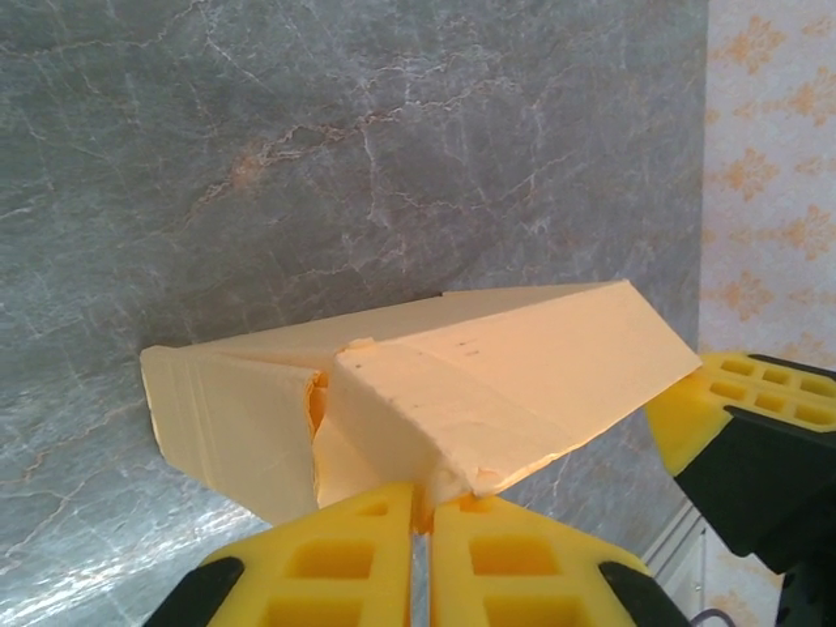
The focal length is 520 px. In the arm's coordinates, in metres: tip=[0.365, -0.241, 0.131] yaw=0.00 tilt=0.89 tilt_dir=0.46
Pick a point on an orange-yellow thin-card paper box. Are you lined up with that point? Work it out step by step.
Orange-yellow thin-card paper box: pixel (523, 367)
Where the gripper would land if lowered vertically: (316, 462)
Gap right in the image ≈ 0.040 m
Gap up in the image ≈ 0.019 m
Image right, in the arm's axes = (cos(yaw), sin(yaw)) = (cos(0.00), sin(0.00)) = (1.000, 0.000)
Image up, in the arm's axes = (-sin(yaw), cos(yaw)) = (0.000, 1.000)
Move = gap right · image right + gap up · image up = 0.040 · (1.000, 0.000) + 0.019 · (0.000, 1.000) = (0.040, 0.019) m
Target = tip + move = (0.365, -0.241) + (0.040, 0.019) = (0.405, -0.222) m
Distance to move = √(0.040² + 0.019²) = 0.044 m
Lined up (within 0.02 m)? 0.044 ≥ 0.02, so no
